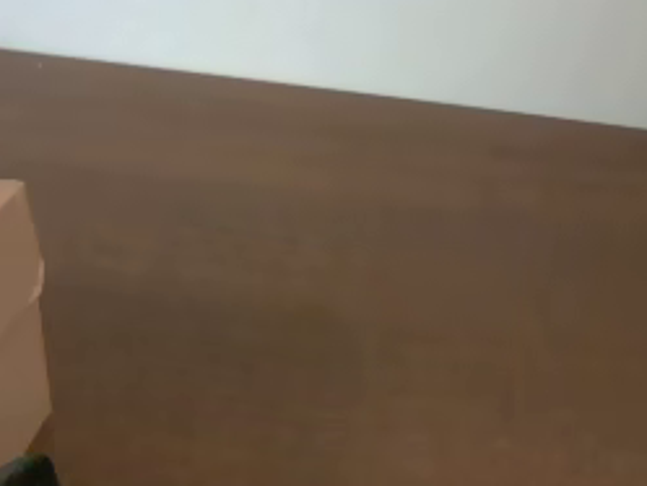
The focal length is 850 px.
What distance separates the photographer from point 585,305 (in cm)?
41.7

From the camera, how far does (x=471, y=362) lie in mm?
376

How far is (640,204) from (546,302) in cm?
14.1

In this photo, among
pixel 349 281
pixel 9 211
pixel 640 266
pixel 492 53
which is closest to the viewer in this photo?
pixel 9 211

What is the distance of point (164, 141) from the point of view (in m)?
0.54

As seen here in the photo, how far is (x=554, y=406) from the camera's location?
356 millimetres

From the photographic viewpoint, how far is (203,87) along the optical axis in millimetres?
607

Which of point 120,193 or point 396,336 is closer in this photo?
point 396,336

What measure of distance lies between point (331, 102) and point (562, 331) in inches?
10.58

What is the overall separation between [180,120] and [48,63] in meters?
0.12

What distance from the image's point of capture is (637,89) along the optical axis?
23.55 inches

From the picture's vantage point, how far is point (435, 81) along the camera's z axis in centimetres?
61.2

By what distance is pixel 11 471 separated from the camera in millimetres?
95

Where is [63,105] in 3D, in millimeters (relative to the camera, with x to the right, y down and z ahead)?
(-159, -88, 564)

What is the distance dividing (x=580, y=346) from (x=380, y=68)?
292 mm

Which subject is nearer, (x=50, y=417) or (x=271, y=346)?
(x=50, y=417)

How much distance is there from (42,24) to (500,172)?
0.33m

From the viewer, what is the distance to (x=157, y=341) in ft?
1.24

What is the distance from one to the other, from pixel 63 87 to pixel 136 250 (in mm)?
201

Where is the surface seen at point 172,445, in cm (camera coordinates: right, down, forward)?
(-5.3, 7.4, 33.0)

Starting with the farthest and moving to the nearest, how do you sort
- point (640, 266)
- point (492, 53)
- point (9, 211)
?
point (492, 53) > point (640, 266) > point (9, 211)

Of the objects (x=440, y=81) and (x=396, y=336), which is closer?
(x=396, y=336)

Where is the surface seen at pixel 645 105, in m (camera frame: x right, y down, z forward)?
(0.244, -0.104, 0.604)
